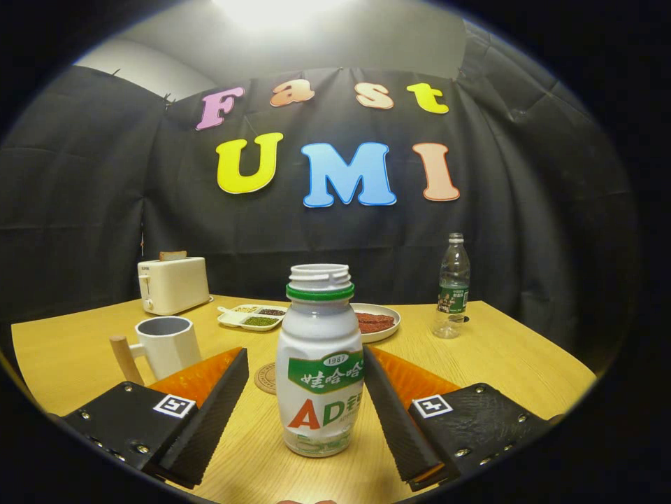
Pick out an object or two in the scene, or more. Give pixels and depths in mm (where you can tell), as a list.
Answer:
- clear water bottle (453, 287)
- toaster (172, 283): 524 mm
- table (513, 364)
- plate (389, 330): 391 mm
- coaster (265, 378): 240 mm
- cup (170, 344): 168 mm

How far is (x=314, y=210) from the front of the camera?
837 millimetres

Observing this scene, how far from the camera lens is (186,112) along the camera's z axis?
0.905m

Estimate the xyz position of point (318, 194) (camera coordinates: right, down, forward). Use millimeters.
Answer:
(-60, -248, 832)

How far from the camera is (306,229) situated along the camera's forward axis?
842 mm

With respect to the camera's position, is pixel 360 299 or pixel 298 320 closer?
pixel 298 320

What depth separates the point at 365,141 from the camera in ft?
2.662

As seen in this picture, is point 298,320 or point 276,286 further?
point 276,286

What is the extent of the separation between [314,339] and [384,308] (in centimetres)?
43.6

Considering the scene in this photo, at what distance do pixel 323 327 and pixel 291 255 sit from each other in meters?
0.757

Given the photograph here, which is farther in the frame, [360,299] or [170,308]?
[360,299]

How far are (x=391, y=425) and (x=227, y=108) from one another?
1.398 m

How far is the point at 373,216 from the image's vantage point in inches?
32.24

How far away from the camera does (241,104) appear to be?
0.878 metres

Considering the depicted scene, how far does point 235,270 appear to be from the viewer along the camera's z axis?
0.885 metres

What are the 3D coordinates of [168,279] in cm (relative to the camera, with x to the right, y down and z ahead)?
(-46.1, 8.5, 51.2)

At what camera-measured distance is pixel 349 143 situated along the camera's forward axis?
0.816m

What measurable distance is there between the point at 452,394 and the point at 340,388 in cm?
6.4
